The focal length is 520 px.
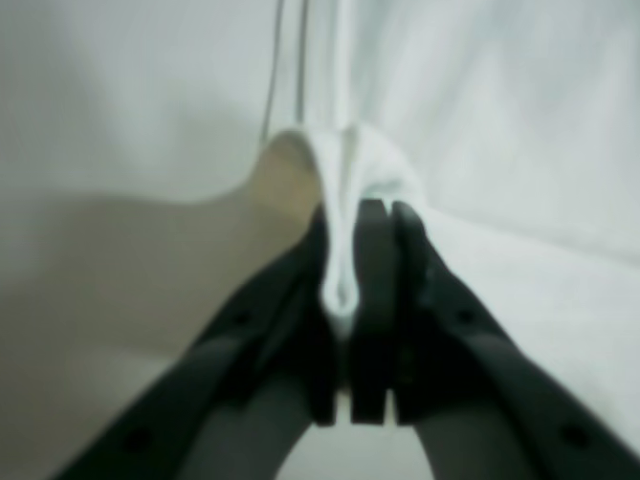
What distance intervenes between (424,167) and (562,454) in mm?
154

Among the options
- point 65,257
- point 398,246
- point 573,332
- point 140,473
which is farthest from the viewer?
point 65,257

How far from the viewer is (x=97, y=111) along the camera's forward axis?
25.9 centimetres

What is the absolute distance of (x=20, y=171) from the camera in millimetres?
268

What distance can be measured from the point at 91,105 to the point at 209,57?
0.064 m

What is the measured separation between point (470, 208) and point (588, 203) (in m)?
0.043

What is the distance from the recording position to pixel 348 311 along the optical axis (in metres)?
0.093

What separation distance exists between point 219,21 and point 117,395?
173 millimetres

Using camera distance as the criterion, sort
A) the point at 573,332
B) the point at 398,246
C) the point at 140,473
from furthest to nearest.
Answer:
the point at 573,332 → the point at 398,246 → the point at 140,473

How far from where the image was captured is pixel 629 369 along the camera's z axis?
0.175 m

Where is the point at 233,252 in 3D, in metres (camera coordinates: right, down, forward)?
(-0.036, 0.006, 0.225)

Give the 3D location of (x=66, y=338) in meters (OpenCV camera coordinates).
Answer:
(-0.116, 0.046, 0.246)

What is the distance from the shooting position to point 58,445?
9.41 inches

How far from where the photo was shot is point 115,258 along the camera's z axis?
9.58 inches

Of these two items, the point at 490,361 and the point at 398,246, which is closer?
the point at 490,361

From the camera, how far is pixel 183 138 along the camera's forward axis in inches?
9.51

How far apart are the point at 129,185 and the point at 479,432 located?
8.38 inches

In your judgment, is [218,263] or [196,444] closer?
[196,444]

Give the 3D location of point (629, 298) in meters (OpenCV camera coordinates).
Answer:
(0.112, 0.021, 0.178)

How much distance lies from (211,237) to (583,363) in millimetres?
157

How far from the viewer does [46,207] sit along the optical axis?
0.260 metres

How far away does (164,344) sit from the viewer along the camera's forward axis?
22.9 cm

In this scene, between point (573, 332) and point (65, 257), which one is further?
point (65, 257)
